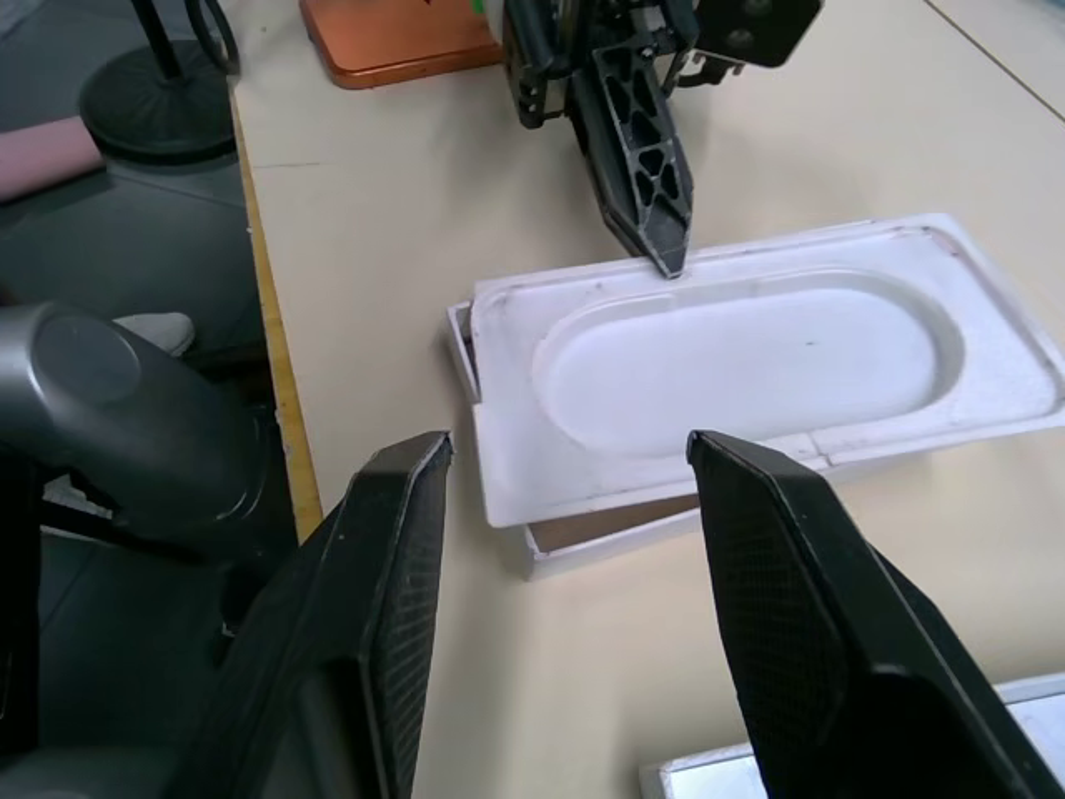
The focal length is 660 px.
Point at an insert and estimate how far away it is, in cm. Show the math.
Pixel: (749, 358)
Opposite edges: (474, 408), (1027, 314)
Apparent size = √((1027 - 474)² + (408 - 314)²) = 561 px
Physical size ≈ 16.2 cm
Depth = focal length × physical size / apparent size = 660 × 16.2 / 561 = 19.1 cm
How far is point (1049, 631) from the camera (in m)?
0.176
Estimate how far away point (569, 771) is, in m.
0.167
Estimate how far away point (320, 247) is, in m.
0.264
